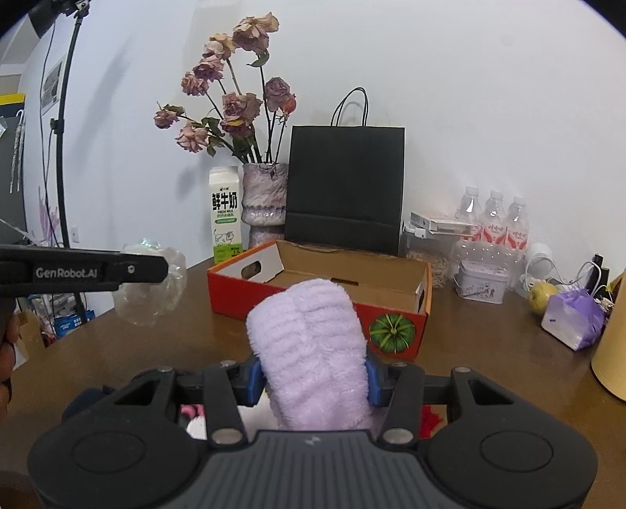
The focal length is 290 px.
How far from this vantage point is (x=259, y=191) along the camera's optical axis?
2.057 feet

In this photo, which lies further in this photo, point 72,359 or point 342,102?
point 342,102

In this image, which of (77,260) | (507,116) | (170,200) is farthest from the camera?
(170,200)

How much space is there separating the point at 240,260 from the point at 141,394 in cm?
44.7

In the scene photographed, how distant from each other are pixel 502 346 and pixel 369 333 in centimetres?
23.1

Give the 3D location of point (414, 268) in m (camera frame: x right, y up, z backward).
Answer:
(0.190, 0.028, -0.530)

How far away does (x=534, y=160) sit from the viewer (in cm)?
49.5

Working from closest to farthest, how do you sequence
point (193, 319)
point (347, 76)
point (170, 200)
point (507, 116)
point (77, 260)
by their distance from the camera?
1. point (77, 260)
2. point (193, 319)
3. point (507, 116)
4. point (347, 76)
5. point (170, 200)

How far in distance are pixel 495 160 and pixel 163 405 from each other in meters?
0.73

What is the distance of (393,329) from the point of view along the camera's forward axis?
345 mm

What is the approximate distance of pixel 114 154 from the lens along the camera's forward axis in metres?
0.91

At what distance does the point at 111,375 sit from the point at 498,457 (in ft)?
1.28

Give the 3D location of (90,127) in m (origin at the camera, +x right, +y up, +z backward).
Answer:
(-1.048, 0.725, -0.910)

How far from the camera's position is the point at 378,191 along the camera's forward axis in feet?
1.82

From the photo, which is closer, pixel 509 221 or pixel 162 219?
pixel 509 221

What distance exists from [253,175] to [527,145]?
65.8cm

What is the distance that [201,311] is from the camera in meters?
0.46

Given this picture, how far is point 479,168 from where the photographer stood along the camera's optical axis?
0.56 m

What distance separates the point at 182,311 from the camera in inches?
17.95

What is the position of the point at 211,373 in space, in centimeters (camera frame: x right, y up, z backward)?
(-3.4, -3.0, -8.8)

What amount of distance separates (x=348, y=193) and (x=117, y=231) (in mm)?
1028

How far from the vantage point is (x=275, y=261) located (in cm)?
61.7

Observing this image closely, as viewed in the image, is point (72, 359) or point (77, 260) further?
point (72, 359)
